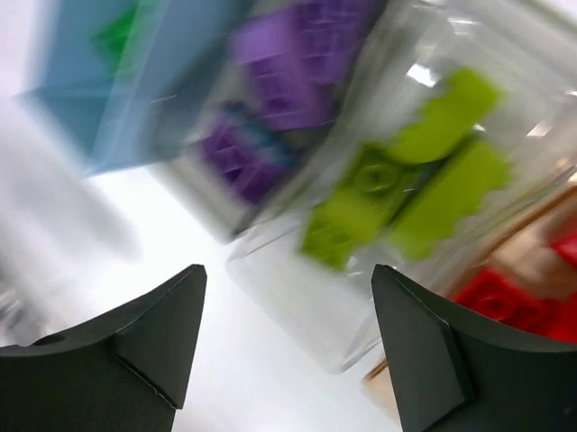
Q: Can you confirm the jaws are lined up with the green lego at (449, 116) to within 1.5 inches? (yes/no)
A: No
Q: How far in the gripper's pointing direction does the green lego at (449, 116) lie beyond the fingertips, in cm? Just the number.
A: 5.1
